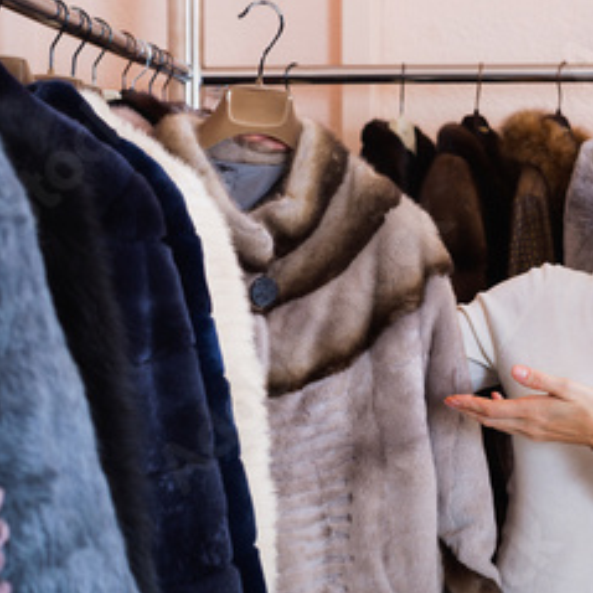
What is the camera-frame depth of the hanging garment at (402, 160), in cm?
172.4
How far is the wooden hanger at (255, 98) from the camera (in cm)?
132.5
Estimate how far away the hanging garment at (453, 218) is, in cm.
159.0
